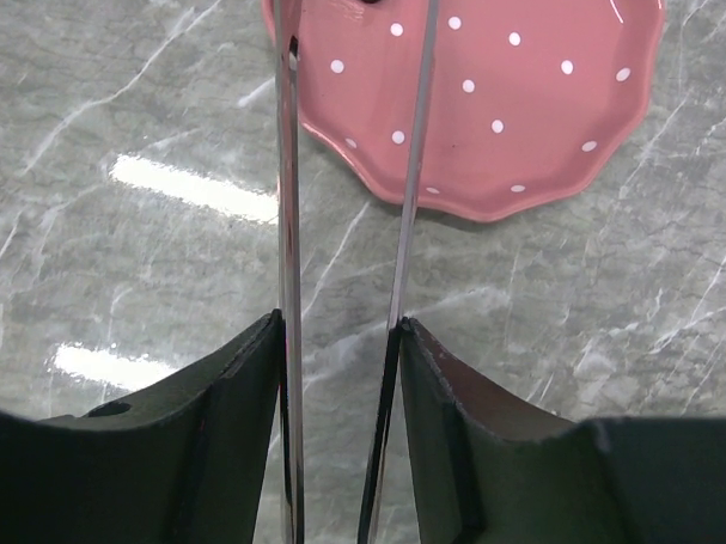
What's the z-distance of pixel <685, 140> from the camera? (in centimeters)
Around 26.3 centimeters.
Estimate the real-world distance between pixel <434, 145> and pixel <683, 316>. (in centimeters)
Around 17.5 centimeters.
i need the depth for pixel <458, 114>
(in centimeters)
Around 23.2 centimeters.
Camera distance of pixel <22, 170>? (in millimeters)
Around 210 millimeters.
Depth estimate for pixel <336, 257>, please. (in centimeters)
Around 23.4 centimeters.
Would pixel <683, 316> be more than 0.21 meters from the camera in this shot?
Yes.
